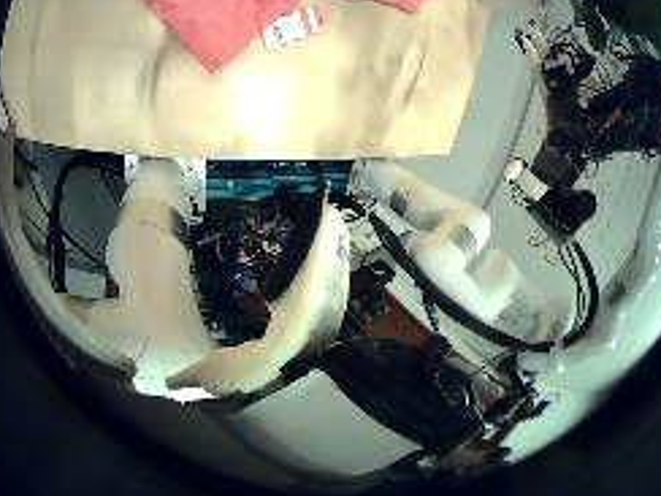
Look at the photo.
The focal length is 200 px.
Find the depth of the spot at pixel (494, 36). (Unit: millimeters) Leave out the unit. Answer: 418
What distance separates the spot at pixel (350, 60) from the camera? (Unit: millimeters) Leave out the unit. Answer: 224
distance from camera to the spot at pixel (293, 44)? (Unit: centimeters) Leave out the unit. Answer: 17.5
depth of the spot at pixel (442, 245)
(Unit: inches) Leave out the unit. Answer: 12.3
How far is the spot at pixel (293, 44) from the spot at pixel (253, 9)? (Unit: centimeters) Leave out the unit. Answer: 7.7
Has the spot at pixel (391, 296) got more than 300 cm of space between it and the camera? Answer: no
